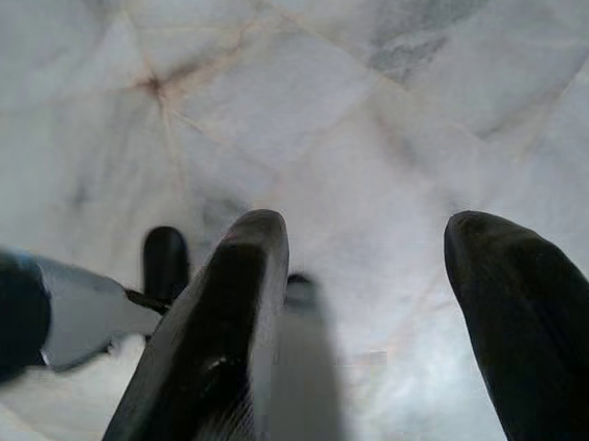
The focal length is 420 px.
At what distance from the camera does point (352, 141) appear?
A. 148.7 cm
B. 64.6 cm
C. 42.6 cm
D. 98.0 cm
Answer: B
Give the depth of point (107, 87) relative to the camera.
A. 450.0 cm
B. 125.9 cm
C. 238.1 cm
D. 66.6 cm
Answer: D
Point (362, 267) is how far from point (352, 141)?
A. 9.3 cm
B. 19.6 cm
Answer: B
depth from camera for point (362, 267)
A. 63.3 cm
B. 99.4 cm
Answer: A
How far does point (375, 277) lie from the point of view of this shot?
A. 63.1 cm
B. 31.2 cm
Answer: A
i need the depth for point (241, 72)
A. 36.0 cm
B. 66.0 cm
Answer: B
